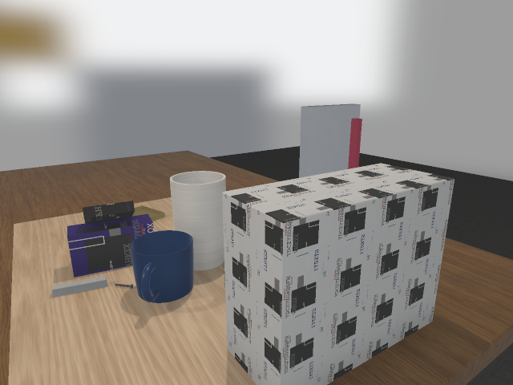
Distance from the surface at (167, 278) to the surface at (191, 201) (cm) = 10.9
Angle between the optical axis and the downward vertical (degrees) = 73
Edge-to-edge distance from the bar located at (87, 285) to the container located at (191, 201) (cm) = 10.3
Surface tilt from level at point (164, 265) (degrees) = 89
